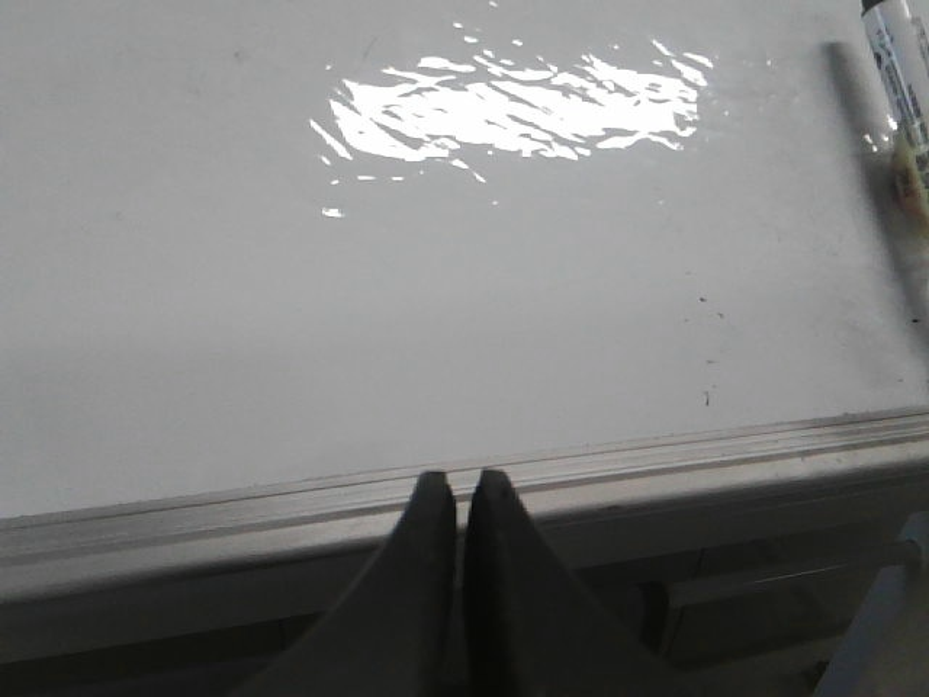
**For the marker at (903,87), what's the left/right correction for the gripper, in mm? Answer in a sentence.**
Lining my fingers up with the marker at (903,87) takes a sideways move of 147 mm right.

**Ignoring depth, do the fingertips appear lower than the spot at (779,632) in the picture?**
No.

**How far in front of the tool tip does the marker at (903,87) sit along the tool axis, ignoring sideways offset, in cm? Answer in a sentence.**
Along the gripper's pointing direction, the marker at (903,87) lies ahead of the fingertips by 15.1 cm.

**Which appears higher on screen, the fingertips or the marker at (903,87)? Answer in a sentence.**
In the 2D image, the marker at (903,87) appears higher than the fingertips.

